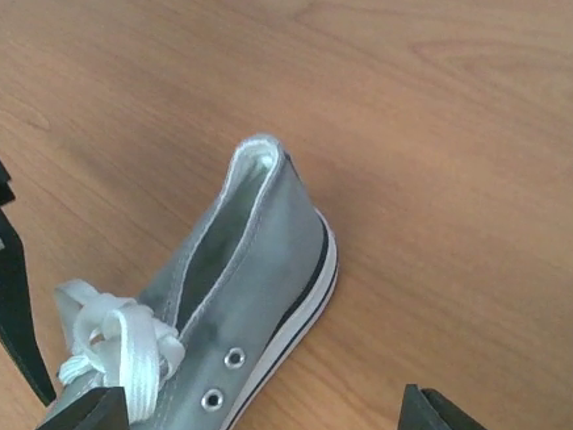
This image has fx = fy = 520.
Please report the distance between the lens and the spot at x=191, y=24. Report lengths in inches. 15.4 inches.
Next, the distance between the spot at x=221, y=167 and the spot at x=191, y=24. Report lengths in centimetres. That's roughly 14.8 centimetres.
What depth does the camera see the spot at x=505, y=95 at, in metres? Roughly 0.284 metres from the viewpoint.
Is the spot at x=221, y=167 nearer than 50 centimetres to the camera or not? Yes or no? yes
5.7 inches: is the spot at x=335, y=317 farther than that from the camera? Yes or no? yes
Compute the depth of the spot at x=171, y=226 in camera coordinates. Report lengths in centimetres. Close to 29.2 centimetres.
